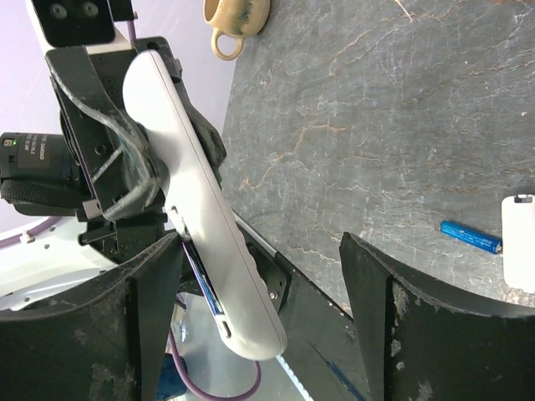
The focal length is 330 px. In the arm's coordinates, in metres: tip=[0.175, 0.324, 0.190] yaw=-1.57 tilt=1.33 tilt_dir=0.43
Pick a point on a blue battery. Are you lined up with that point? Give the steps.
Blue battery: pixel (487, 242)
Going straight down, the gripper lands at: (261, 240)
Error right in the picture ≈ 0.015 m
Error up in the picture ≈ 0.003 m
Picture right, in the arm's axes = (cos(yaw), sin(yaw)) = (cos(-1.57), sin(-1.57)) = (0.001, -1.000)
Picture up, in the arm's axes = (-sin(yaw), cos(yaw)) = (1.000, 0.001)
Move = error right × picture right + error up × picture up = 0.015 × (0.001, -1.000) + 0.003 × (1.000, 0.001) = (0.003, -0.015) m
New position = tip + move = (0.175, 0.324) + (0.003, -0.015) = (0.178, 0.309) m
Length of the move = √(0.003² + (-0.015)²) = 0.015 m
Lined up (within 0.02 m)? 0.015 < 0.02, so yes
